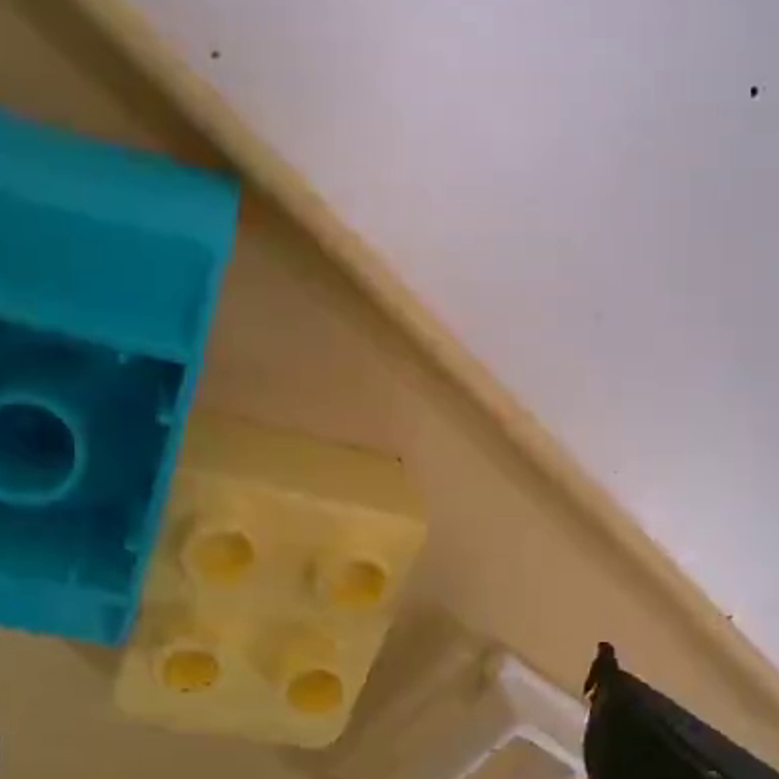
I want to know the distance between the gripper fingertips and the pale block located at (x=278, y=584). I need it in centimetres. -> 1.6 cm.
